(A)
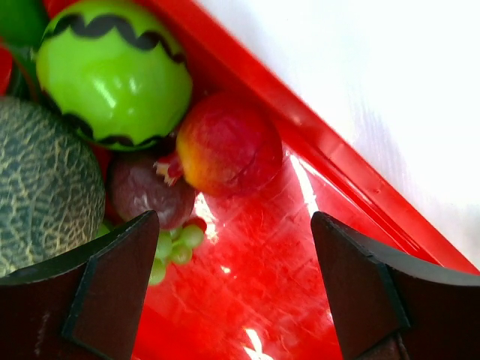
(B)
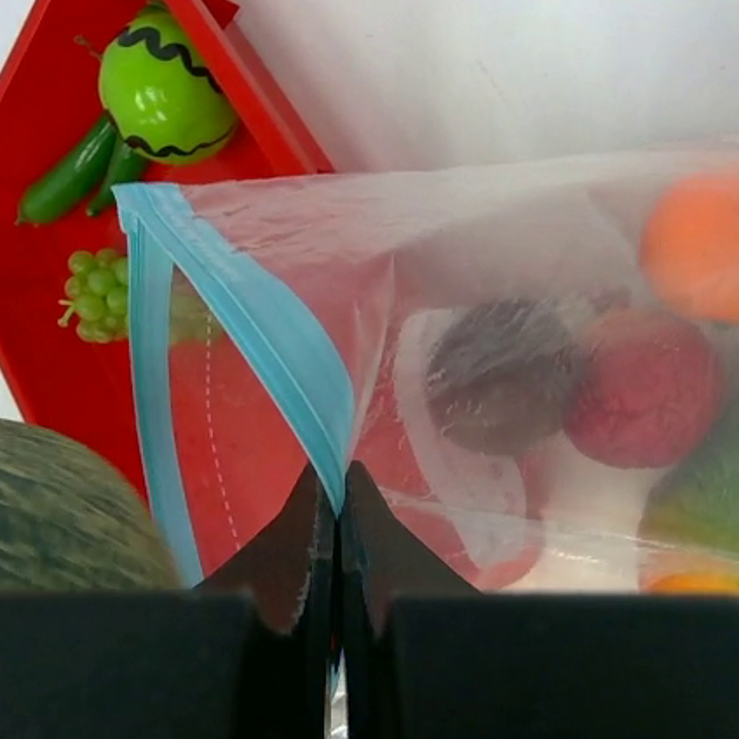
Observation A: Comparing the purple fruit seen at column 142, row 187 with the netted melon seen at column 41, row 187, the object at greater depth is the purple fruit.
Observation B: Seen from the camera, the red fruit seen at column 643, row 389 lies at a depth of twelve inches.
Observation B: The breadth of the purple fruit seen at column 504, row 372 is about three inches.
